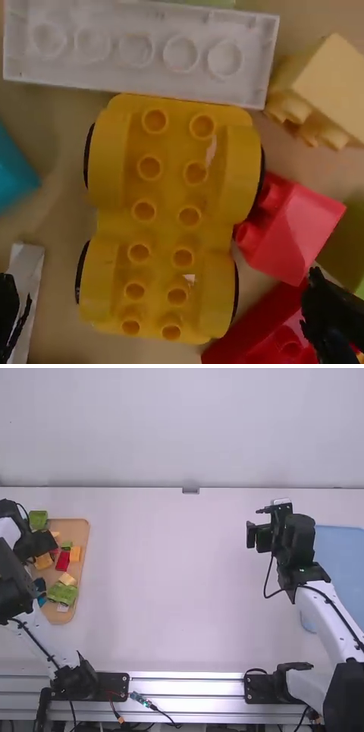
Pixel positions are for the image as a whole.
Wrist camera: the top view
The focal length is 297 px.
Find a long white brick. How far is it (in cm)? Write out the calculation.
Position in the image: (135, 23)
Edge pixels: (4, 31), (272, 62)
Apparent size = sqrt((272 - 4)^2 + (62 - 31)^2) = 270 px
Actual size: about 9.7 cm
Distance = focal length * actual size / apparent size = 297 * 9.7 / 270 = 10.7 cm
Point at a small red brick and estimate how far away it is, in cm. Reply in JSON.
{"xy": [298, 235], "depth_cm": 10.4}
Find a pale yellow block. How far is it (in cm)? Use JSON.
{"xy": [344, 91], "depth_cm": 9.2}
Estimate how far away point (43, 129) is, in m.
0.128
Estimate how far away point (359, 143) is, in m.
0.098
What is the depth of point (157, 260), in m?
0.116
